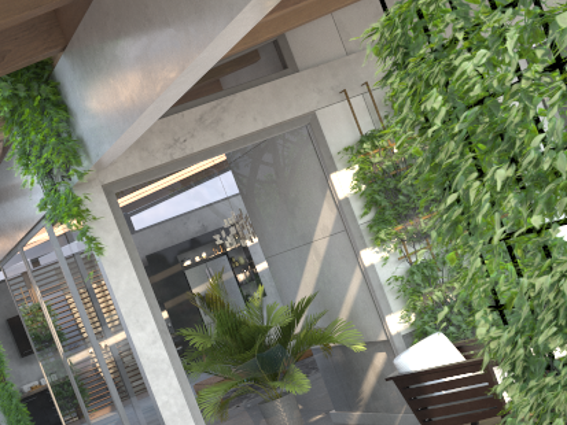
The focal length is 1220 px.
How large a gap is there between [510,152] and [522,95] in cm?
23

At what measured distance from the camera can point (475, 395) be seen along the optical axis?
803 centimetres

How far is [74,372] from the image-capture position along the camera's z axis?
11.8 meters

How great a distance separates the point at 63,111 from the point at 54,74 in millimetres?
302

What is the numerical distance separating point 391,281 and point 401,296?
0.23 metres

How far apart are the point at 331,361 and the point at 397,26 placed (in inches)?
227

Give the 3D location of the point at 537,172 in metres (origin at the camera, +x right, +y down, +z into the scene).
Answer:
(0.69, -0.11, 3.35)

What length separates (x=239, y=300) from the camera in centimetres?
925

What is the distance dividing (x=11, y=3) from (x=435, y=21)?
3.13 meters

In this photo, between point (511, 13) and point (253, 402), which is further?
point (253, 402)

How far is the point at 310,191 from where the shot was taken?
31.4 ft

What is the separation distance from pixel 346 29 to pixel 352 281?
2.03m

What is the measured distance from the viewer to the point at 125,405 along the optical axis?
34.4ft

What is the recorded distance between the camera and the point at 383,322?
31.5 ft

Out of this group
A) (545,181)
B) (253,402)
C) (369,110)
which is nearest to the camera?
(545,181)

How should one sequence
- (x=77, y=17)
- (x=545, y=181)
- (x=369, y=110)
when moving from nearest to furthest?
(x=545, y=181) → (x=77, y=17) → (x=369, y=110)

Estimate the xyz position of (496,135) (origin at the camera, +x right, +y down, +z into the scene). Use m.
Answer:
(0.64, -0.23, 3.71)

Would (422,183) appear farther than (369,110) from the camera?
No

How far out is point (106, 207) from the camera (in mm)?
8961

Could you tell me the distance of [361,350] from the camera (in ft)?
31.2

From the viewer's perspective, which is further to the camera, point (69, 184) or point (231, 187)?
point (231, 187)

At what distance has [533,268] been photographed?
3.69m

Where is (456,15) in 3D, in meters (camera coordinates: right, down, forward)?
(0.51, -0.58, 3.65)
